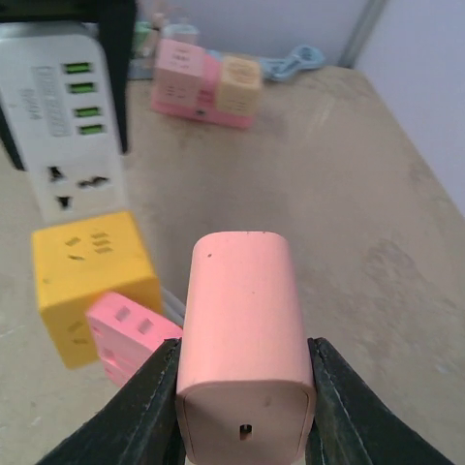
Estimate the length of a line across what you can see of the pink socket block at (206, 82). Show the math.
True size ≈ 8.9 cm
Edge pixels: (200, 120), (211, 56)
Size in the image = √((211 - 200)² + (120 - 56)²) = 65 px
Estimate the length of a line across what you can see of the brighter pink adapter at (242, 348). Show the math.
True size ≈ 2.5 cm
Edge pixels: (181, 348), (307, 348)
Size in the image = 307 - 181 = 126 px
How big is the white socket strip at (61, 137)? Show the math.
True size ≈ 10.2 cm
Edge pixels: (37, 23), (79, 218)
Size in the image = √((79 - 37)² + (218 - 23)²) = 199 px
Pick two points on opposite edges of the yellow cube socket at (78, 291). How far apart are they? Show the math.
True size ≈ 5.6 cm
Edge pixels: (38, 306), (151, 264)
Size in the image = √((151 - 38)² + (306 - 264)²) = 121 px
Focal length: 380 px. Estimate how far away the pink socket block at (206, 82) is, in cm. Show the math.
Distance from the camera = focal length · true size / size in the image = 380 · 8.9 / 65 = 52.0 cm
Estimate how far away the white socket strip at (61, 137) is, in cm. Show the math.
Distance from the camera = focal length · true size / size in the image = 380 · 10.2 / 199 = 19.5 cm
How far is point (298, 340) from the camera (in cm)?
7.5
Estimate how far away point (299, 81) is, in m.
0.725
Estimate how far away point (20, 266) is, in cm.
36.7
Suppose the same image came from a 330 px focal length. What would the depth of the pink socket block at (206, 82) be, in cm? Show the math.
Distance from the camera = focal length · true size / size in the image = 330 · 8.9 / 65 = 45.2 cm
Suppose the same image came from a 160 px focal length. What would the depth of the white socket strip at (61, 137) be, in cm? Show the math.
Distance from the camera = focal length · true size / size in the image = 160 · 10.2 / 199 = 8.2 cm
